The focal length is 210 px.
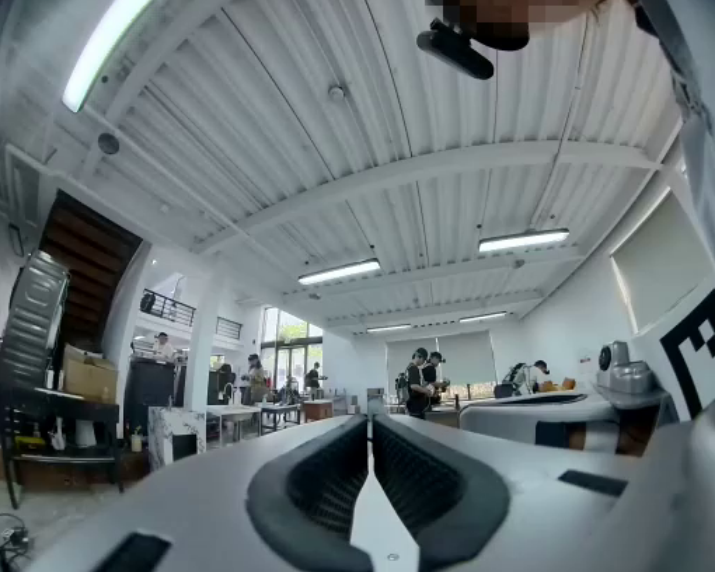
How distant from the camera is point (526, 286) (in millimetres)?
3973

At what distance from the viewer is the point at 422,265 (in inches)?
130.36

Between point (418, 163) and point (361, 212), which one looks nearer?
point (418, 163)

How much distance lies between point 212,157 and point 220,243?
3.516ft

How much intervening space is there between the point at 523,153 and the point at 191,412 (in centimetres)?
382.6

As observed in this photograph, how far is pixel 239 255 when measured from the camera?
2.924 m

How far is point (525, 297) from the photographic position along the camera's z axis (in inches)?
159.61

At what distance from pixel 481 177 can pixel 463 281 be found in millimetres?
2322

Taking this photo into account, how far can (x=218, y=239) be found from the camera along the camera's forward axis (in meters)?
2.386

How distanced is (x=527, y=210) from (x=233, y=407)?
464.7cm

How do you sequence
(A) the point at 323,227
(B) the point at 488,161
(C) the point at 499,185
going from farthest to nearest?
(A) the point at 323,227 > (C) the point at 499,185 > (B) the point at 488,161

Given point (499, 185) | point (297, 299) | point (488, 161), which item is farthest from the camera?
point (297, 299)

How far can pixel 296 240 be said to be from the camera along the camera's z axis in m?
2.731

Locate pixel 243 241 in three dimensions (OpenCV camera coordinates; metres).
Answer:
(-1.517, -0.613, 2.670)

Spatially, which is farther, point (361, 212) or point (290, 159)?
point (361, 212)

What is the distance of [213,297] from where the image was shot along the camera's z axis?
8.702 feet

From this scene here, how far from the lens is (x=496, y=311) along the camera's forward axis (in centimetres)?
444.5

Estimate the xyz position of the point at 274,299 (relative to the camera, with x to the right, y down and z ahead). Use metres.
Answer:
(-1.593, 0.233, 3.920)

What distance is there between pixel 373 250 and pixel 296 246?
1.052 meters

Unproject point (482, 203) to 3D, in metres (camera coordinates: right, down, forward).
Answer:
(1.382, -0.953, 2.119)

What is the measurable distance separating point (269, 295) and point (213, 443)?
261.3 cm

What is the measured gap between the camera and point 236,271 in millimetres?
3127

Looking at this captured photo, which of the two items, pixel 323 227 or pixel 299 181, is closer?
pixel 299 181
